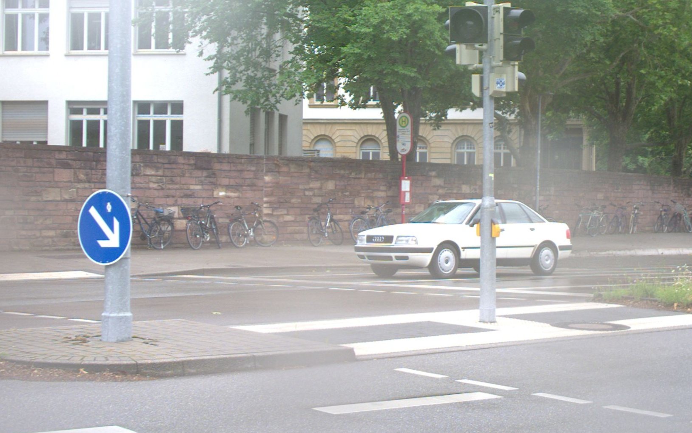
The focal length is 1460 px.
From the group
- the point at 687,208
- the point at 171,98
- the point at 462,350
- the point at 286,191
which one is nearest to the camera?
the point at 462,350

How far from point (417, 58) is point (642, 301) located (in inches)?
772

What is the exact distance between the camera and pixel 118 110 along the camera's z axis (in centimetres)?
4779

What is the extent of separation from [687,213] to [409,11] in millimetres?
24787

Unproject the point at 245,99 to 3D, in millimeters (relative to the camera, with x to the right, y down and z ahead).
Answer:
(-3226, -3723, 46878)

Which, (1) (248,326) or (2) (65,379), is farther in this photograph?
(1) (248,326)

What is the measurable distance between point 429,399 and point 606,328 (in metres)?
4.75

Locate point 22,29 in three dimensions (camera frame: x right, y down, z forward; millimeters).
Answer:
(-10903, -6266, 49063)

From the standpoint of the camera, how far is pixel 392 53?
35583mm

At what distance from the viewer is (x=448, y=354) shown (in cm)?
1232

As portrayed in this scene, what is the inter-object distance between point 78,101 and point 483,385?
126 feet

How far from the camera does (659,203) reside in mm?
54700

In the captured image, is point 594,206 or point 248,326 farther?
point 594,206

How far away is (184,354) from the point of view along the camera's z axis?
11.0 metres

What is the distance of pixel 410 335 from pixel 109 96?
35.3m

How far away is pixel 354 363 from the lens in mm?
11610

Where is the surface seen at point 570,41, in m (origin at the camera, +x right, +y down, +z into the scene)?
(5.94, -4.59, 38.46)

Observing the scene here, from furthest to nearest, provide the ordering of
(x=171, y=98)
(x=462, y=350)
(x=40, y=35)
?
(x=40, y=35), (x=171, y=98), (x=462, y=350)

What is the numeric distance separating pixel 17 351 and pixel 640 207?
44.3 m

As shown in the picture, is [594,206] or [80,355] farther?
[594,206]

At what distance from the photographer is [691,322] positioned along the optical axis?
50.4 feet

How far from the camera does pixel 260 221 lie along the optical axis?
35.7 meters

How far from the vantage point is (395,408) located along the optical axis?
956 centimetres
